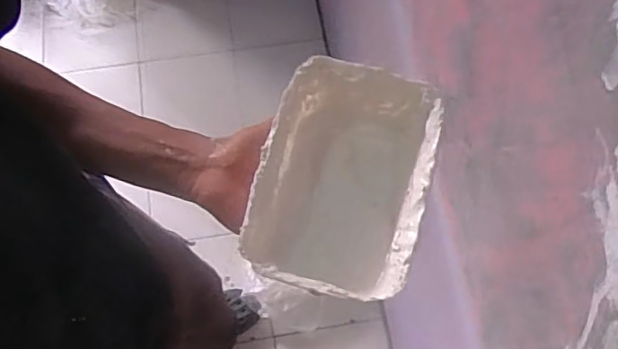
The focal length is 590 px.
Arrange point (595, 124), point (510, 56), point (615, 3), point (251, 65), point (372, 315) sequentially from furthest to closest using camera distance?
1. point (251, 65)
2. point (372, 315)
3. point (510, 56)
4. point (595, 124)
5. point (615, 3)

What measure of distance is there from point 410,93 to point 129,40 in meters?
1.765

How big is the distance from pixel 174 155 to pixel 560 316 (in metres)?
0.400

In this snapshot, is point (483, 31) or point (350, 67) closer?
point (350, 67)

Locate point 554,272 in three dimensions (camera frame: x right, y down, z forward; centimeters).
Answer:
(24.1, 9.5, 57.8)

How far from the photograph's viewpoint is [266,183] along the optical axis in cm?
43.9

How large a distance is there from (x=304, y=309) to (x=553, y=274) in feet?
3.694

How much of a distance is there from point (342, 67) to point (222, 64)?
1641 millimetres

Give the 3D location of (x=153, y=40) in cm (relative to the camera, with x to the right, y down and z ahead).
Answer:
(-54.0, -46.2, 204.5)

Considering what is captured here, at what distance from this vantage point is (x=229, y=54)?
6.711 ft

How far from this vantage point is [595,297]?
1.665ft

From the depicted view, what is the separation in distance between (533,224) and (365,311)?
1078 mm

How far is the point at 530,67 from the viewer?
1.869ft

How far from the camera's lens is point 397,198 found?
474 mm

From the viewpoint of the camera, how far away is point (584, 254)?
516 mm

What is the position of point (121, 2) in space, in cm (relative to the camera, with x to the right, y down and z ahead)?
(-66.2, -60.8, 208.6)

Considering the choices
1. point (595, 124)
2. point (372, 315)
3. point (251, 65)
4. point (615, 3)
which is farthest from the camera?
point (251, 65)

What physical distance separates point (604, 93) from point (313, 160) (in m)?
0.230

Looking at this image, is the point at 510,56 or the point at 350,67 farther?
the point at 510,56

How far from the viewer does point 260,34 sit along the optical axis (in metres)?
2.086

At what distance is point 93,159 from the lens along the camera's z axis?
48.9 cm

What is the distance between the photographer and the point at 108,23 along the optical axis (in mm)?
2067

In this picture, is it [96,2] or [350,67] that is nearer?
[350,67]
